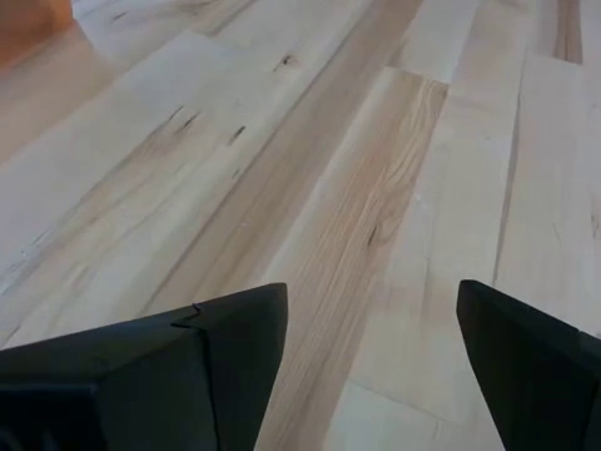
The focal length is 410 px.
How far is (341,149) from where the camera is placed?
8.28 inches

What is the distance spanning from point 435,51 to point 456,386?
23.3cm

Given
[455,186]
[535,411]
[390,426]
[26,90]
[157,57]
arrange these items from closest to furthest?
[535,411] < [390,426] < [455,186] < [26,90] < [157,57]

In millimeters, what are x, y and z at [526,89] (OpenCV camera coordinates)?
(150, -90, 257)

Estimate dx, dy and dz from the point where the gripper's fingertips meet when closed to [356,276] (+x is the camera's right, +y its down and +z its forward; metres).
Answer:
(0.003, 0.000, 0.056)

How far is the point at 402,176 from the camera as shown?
0.20 meters

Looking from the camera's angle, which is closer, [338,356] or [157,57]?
[338,356]

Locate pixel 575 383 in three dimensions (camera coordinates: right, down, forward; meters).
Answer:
(0.041, 0.024, 0.057)

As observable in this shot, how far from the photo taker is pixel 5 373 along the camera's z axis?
47 millimetres

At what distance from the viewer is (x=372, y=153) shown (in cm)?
21.0

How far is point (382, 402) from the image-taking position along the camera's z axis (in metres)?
0.13

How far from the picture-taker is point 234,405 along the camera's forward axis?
69 mm

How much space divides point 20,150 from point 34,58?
81 millimetres

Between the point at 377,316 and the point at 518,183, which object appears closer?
the point at 377,316

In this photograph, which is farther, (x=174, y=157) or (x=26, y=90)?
(x=26, y=90)

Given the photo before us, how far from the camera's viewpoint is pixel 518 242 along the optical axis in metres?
0.18

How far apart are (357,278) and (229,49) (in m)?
0.18

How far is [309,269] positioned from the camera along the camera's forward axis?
0.17 m

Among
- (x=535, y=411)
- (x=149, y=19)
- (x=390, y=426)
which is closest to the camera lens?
(x=535, y=411)

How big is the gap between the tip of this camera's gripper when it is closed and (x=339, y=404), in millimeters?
47

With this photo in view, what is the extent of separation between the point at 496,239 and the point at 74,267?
0.580ft

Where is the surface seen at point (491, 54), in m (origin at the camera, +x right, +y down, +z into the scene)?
(0.139, -0.124, 0.284)

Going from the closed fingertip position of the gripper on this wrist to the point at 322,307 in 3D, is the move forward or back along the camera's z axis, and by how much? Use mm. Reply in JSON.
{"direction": "forward", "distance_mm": 47}

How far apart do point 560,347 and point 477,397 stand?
85 millimetres

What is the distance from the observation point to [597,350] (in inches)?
2.43

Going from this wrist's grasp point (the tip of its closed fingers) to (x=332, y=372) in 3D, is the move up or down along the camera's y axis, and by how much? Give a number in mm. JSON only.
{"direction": "down", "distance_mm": 31}

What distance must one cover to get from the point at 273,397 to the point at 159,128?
0.481ft
